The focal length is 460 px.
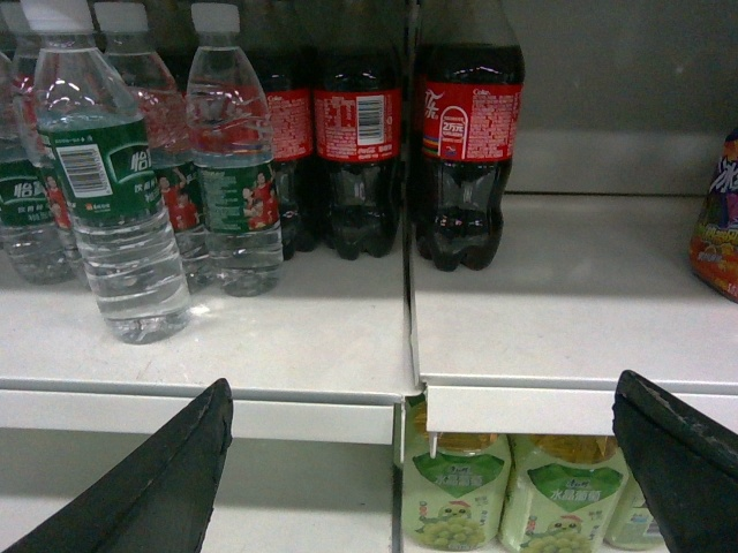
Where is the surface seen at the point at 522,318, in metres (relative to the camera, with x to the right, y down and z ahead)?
(0.116, 0.025, 0.367)

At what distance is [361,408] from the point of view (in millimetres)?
307

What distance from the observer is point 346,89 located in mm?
381

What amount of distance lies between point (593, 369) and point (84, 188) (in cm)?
34.9

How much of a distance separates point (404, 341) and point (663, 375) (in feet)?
0.591

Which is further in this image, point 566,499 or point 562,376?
point 566,499

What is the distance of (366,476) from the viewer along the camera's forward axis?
55.1 centimetres

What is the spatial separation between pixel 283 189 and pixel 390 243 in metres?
0.120

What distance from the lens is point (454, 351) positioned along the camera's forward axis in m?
0.327

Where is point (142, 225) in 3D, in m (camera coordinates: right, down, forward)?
(-0.158, -0.042, 0.308)

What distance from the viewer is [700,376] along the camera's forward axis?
0.308 metres

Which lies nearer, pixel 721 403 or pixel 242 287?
pixel 721 403

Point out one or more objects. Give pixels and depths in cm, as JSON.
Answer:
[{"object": "snack bag", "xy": [717, 220], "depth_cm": 38.6}]

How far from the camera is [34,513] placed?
0.511m

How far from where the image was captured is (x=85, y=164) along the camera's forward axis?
0.905 ft

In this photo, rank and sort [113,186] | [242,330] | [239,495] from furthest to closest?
[239,495] → [242,330] → [113,186]

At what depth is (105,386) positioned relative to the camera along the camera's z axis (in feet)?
1.040

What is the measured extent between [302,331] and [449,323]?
11.6 cm
